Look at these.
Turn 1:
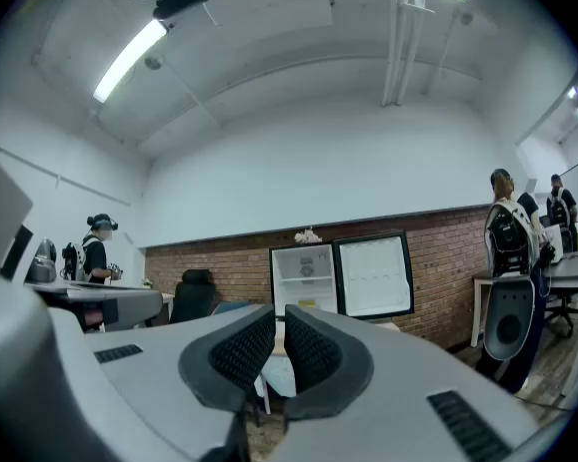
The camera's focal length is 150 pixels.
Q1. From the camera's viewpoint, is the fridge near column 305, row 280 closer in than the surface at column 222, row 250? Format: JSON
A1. {"result": true}

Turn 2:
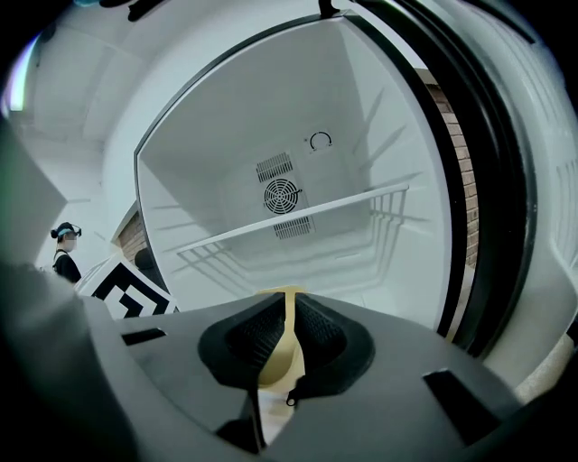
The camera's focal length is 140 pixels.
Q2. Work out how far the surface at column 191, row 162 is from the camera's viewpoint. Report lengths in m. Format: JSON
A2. {"result_m": 0.26}

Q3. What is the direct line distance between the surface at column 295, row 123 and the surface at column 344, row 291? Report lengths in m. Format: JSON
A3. {"result_m": 0.42}

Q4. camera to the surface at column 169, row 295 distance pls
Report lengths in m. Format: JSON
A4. {"result_m": 0.19}

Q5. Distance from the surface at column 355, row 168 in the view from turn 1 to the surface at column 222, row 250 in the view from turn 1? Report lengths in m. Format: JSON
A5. {"result_m": 1.63}

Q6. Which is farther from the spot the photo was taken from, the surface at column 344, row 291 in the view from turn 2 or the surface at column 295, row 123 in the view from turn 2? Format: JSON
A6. {"result": "surface at column 344, row 291 in the view from turn 2"}

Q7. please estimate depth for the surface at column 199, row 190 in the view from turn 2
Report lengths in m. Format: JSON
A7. {"result_m": 0.30}

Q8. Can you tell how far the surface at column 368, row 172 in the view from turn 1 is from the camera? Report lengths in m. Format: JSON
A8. {"result_m": 1.28}

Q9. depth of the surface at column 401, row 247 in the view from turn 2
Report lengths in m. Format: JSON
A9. {"result_m": 0.15}

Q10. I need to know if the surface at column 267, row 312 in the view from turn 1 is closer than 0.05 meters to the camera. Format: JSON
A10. {"result": false}

